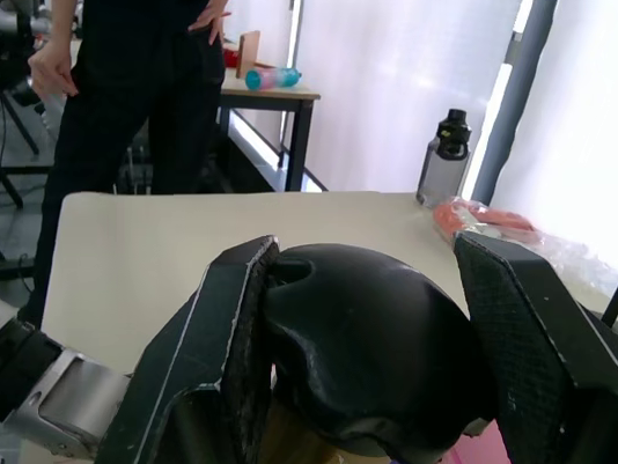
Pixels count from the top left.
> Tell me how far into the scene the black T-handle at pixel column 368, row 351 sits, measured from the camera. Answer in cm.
approx. 7.0 cm
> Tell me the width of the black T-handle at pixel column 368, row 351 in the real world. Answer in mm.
approx. 44 mm
